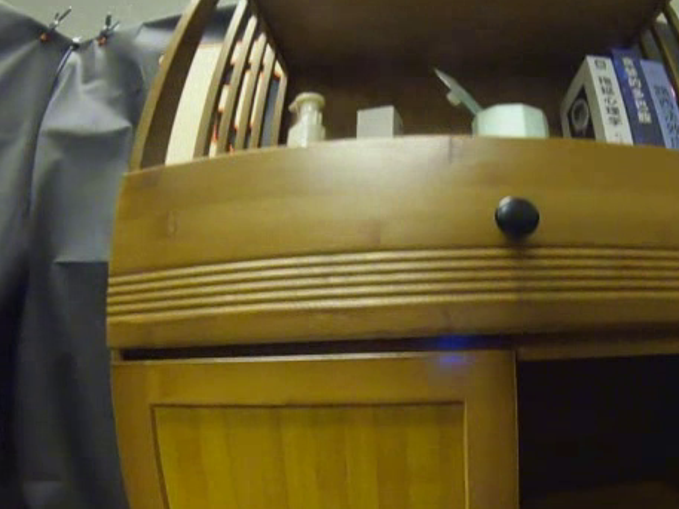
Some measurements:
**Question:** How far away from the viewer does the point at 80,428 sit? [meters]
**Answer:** 0.620 metres

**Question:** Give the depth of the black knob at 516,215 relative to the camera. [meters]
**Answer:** 0.248 metres

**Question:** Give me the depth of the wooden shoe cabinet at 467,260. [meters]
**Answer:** 0.262 metres

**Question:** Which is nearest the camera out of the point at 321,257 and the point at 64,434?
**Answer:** the point at 321,257

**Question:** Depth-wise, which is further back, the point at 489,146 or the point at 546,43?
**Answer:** the point at 546,43

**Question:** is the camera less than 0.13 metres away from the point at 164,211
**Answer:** no

